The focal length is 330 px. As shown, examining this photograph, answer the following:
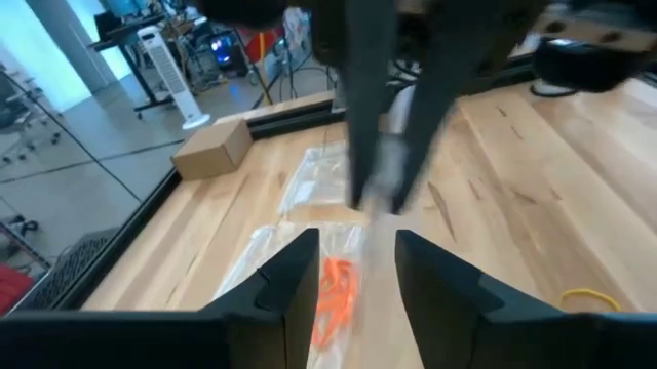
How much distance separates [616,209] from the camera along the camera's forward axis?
294 mm

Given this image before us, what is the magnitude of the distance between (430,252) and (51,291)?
0.881 meters

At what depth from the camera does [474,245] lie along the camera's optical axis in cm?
30.6

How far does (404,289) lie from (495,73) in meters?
0.088

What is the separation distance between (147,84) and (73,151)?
1141mm

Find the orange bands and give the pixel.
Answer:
(334, 292)

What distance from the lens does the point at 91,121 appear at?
458.2 cm

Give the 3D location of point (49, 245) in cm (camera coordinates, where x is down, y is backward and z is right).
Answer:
(37.3, -211.5, -180.9)

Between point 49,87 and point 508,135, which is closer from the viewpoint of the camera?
point 508,135

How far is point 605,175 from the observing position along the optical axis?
329 millimetres

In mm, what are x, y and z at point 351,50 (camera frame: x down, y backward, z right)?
(-41, -99, 6)

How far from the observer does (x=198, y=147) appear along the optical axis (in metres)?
0.569

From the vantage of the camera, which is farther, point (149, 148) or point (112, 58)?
point (112, 58)

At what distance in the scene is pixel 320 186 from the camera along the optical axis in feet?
1.480

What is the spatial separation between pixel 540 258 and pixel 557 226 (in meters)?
0.044

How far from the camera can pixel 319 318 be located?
11.28 inches

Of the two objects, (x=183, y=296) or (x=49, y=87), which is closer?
(x=183, y=296)

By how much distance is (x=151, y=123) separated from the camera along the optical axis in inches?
150.20
